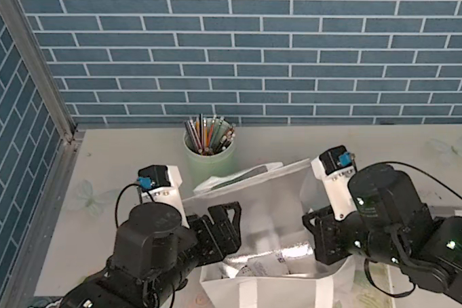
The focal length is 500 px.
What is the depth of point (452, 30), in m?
1.067
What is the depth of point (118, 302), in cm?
52.3
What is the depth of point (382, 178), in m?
0.559
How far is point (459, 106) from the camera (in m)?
1.230
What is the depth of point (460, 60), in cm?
112.7
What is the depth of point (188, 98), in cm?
121.4
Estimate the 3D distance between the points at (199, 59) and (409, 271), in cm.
75.4
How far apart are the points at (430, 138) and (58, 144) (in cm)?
93.1
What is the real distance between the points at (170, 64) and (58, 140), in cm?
37.6
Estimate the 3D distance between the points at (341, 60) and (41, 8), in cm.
64.0
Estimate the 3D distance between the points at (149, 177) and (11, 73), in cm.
60.9
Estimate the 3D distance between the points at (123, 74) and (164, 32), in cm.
16.5
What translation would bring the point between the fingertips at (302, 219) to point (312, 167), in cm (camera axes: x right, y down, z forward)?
1.1, -7.7, -6.9
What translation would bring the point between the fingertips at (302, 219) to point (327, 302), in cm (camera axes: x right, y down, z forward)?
3.3, 11.3, -4.4
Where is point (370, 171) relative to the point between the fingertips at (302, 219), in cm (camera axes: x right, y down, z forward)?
7.2, -7.2, -16.9
